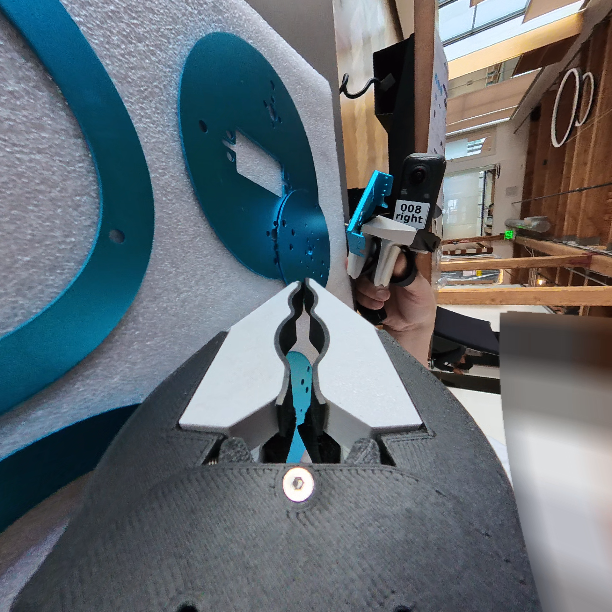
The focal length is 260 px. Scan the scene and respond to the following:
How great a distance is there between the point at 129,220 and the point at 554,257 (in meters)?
6.18

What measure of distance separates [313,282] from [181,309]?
61 mm

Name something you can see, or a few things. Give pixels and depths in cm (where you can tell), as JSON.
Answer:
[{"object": "small blue disc", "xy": [303, 241], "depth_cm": 17.9}, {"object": "large blue disc", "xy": [245, 149], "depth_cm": 12.9}, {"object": "wide blue ring", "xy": [109, 165]}, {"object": "bracket", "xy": [369, 208]}]

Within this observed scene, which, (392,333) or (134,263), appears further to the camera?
(392,333)

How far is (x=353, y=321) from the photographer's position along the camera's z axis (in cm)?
10.0

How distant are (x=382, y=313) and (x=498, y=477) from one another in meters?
0.27

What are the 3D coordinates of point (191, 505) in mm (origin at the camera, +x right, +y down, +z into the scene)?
(-21, 37, 47)

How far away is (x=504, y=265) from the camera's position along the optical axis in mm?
4682

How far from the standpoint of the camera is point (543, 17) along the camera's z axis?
4552 mm

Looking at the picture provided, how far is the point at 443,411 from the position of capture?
6.8 cm

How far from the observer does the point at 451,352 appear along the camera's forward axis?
2.98 m

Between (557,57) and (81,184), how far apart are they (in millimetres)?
8360

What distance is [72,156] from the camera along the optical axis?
0.228ft

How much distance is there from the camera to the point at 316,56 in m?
0.21

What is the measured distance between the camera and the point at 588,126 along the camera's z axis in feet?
15.68

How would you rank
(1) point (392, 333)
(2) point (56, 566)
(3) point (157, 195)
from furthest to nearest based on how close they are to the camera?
1. (1) point (392, 333)
2. (3) point (157, 195)
3. (2) point (56, 566)

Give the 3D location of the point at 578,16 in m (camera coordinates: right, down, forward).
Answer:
(4.662, -4.962, 4.400)

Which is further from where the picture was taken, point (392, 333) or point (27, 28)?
point (392, 333)
